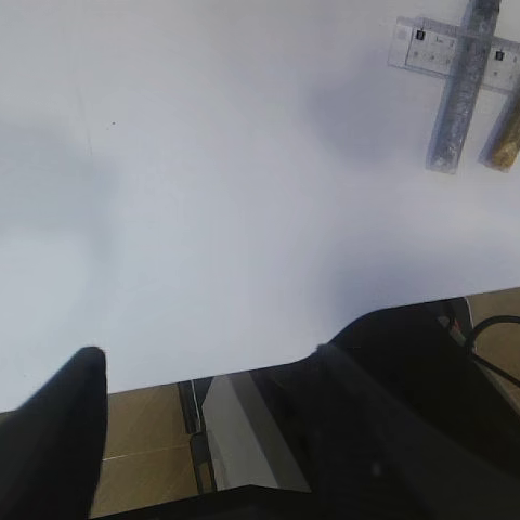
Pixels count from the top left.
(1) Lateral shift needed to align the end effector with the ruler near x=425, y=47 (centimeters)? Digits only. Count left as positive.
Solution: -13.3
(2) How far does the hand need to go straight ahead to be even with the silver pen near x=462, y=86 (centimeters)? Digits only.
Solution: 23.5
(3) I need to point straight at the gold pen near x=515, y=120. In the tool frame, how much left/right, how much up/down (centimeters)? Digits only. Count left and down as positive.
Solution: -18.8, -2.5
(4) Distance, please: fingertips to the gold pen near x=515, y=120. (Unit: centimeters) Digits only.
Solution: 29.9
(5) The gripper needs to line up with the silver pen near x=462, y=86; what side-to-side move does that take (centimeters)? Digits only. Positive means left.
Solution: -15.5
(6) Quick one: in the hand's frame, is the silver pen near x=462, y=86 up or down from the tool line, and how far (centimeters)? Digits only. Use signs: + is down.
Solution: -4.5
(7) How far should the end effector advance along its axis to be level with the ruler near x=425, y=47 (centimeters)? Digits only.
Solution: 24.6
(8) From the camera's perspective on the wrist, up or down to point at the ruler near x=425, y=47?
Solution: up
